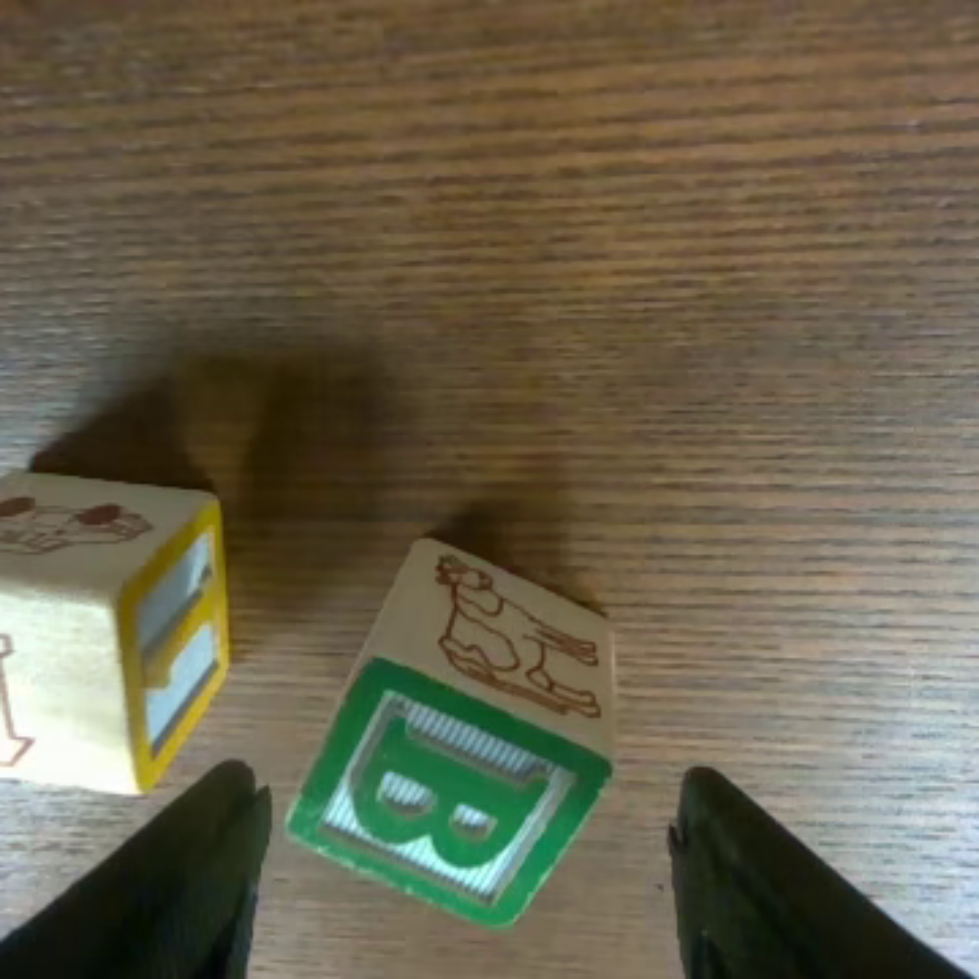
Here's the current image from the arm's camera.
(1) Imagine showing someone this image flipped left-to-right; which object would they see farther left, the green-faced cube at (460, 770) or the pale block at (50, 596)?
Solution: The green-faced cube
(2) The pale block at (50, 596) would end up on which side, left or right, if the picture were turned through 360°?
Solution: Left
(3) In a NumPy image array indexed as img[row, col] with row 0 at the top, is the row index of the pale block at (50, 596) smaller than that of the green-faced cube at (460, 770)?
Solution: Yes
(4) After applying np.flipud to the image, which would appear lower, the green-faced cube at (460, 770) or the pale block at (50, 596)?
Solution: The pale block
